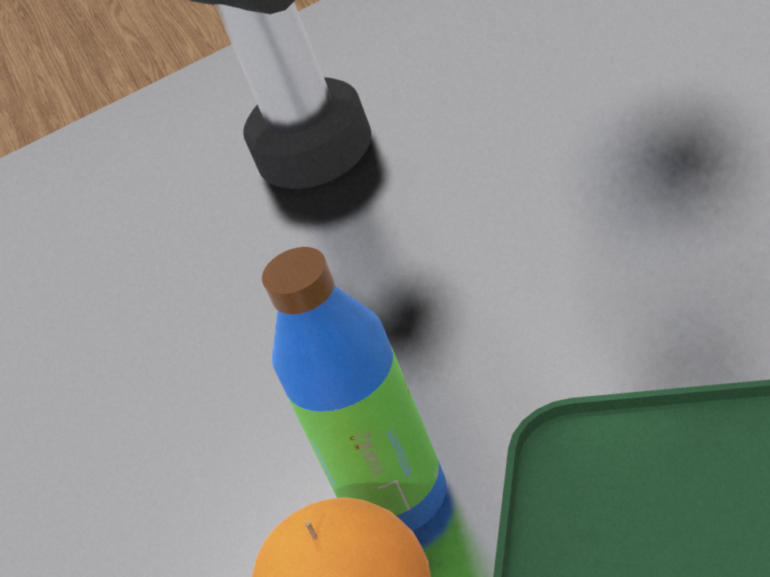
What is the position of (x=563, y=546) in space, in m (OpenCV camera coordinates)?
(0.084, 0.122, 0.764)

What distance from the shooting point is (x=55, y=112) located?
291.0cm

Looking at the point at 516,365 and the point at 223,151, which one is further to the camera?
the point at 223,151

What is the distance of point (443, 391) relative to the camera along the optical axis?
866 mm

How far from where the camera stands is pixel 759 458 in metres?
0.768

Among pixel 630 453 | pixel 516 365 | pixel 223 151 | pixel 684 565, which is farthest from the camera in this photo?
pixel 223 151

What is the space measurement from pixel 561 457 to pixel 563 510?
0.110 feet

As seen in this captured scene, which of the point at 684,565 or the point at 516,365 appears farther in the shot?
the point at 516,365

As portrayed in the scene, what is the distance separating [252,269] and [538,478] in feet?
0.881

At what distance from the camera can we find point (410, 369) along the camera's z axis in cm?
88.6

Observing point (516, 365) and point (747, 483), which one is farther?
point (516, 365)

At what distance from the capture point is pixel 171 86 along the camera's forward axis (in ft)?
3.843

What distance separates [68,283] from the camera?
1035mm

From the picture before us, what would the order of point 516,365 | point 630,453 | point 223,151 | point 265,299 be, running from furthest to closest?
1. point 223,151
2. point 265,299
3. point 516,365
4. point 630,453

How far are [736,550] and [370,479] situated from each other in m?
0.173

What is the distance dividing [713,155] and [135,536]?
0.394 metres

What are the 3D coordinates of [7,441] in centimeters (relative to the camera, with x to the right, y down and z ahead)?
(-21.9, 8.9, 94.1)

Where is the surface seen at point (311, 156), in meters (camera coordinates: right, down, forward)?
(-0.046, -0.082, 1.013)

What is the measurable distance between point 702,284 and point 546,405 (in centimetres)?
11.7

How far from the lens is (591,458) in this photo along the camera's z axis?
31.43 inches

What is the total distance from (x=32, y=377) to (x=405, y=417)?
12.03 inches

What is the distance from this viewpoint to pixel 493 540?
0.783 m

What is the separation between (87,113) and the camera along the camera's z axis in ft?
9.437
